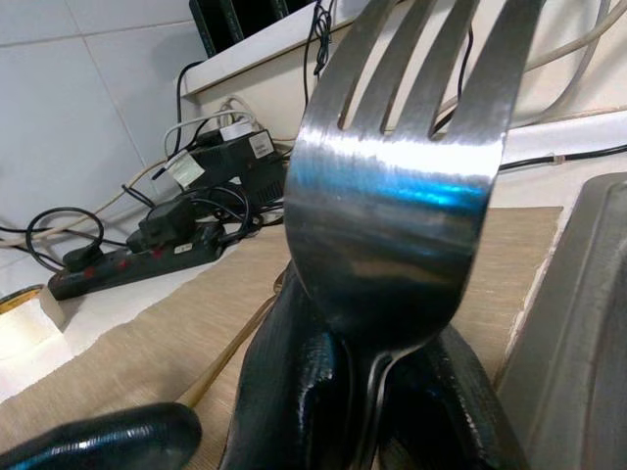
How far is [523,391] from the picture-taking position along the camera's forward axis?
0.17 m

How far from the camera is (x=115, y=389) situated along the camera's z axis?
0.29 meters

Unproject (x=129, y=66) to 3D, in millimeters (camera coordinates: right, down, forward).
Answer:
(-326, -287, 687)

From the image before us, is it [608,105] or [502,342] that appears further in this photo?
[608,105]

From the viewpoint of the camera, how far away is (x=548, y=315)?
0.700 feet

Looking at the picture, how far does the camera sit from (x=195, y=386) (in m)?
0.25

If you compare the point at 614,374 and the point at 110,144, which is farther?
the point at 110,144

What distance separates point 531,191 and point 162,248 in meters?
0.42

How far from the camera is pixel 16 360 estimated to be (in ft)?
1.31

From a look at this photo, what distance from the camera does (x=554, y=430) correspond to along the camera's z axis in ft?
0.50

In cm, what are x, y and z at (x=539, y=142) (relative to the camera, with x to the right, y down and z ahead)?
(23.8, -9.1, 41.2)

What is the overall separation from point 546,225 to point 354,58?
0.29 m

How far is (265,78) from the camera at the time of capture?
24.39 inches

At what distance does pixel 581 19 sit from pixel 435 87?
406 mm

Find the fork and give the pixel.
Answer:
(411, 186)

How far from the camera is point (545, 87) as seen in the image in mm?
401

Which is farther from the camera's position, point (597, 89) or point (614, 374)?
point (597, 89)

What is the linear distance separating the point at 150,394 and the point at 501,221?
0.30 m
